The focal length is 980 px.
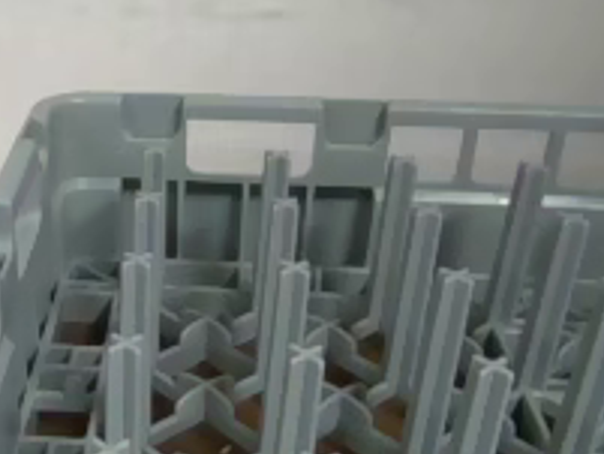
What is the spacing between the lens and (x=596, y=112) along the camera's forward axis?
0.489 meters

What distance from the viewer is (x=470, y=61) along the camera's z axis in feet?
2.046

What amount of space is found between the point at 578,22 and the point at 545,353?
244 millimetres

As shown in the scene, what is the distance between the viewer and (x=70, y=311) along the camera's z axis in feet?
1.542

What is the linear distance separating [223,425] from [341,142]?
0.163 m

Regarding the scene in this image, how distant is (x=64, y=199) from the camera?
489 mm

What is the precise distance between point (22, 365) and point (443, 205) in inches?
8.70

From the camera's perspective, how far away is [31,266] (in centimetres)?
40.9

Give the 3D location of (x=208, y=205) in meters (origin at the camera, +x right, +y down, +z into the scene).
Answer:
(-0.049, -0.011, 0.506)

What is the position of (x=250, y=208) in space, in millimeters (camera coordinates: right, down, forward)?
(-27, -9, 503)

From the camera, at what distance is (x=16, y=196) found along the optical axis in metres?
0.380

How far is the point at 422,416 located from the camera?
387 millimetres

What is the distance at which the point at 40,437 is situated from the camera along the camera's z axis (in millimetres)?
371

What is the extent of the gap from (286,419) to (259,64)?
12.99 inches

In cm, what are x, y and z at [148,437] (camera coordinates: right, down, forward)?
(-6.1, 8.4, 38.4)

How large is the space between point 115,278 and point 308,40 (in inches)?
7.70

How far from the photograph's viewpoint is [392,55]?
614mm
